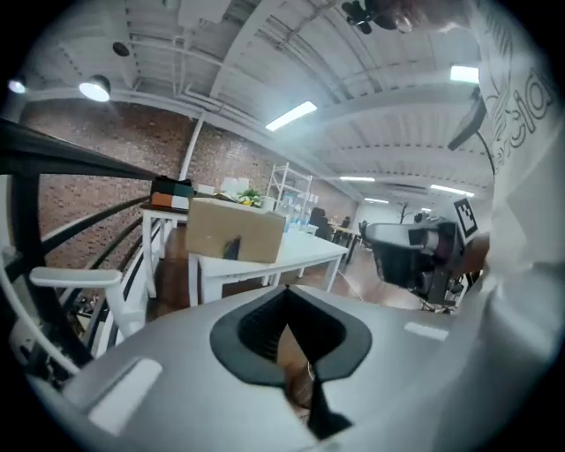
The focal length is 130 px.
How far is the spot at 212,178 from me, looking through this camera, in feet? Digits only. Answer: 8.3
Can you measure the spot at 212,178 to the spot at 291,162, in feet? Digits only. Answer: 7.7
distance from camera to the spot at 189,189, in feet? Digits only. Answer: 2.5
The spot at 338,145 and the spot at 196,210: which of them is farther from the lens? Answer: spot at 338,145
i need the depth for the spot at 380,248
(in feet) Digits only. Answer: 0.5
